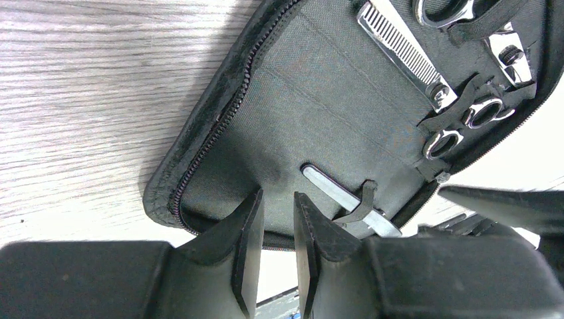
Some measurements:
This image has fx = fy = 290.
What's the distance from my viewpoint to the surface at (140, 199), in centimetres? 12.2 cm
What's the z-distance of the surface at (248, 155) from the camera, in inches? 5.1 in
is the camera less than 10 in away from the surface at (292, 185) Yes
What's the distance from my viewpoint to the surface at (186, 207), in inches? 5.2 in
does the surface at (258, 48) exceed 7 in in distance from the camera No
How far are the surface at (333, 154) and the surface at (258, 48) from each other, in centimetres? 7.8 cm
